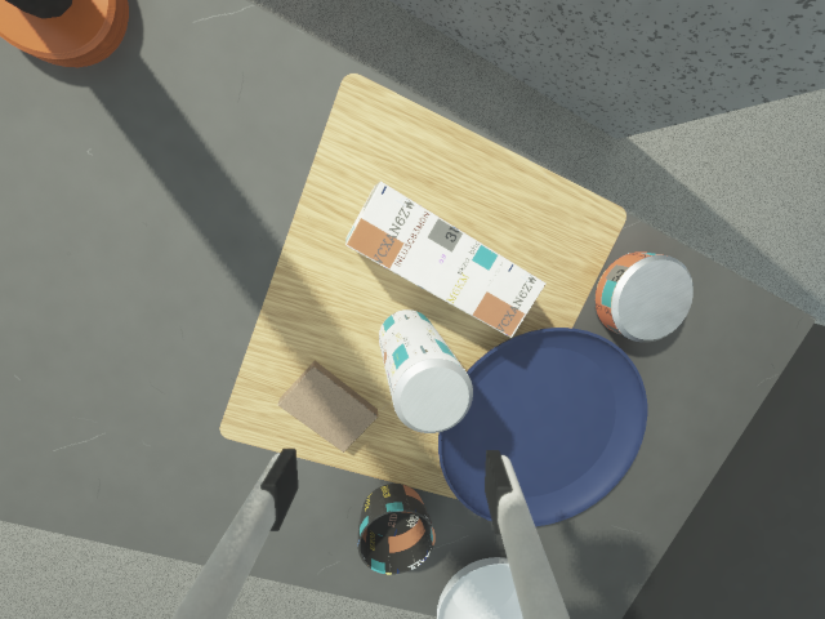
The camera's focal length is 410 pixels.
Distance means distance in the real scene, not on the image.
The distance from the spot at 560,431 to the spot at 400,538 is 20.6 centimetres.
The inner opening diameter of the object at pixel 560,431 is 22.0 centimetres.
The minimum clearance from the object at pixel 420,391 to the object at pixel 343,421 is 4.7 centimetres.
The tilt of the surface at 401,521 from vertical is 90 deg.
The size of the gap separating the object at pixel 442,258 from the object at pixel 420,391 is 2.6 centimetres.
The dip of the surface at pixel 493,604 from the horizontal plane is 1 deg.
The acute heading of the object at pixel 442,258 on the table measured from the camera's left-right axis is 30 deg.
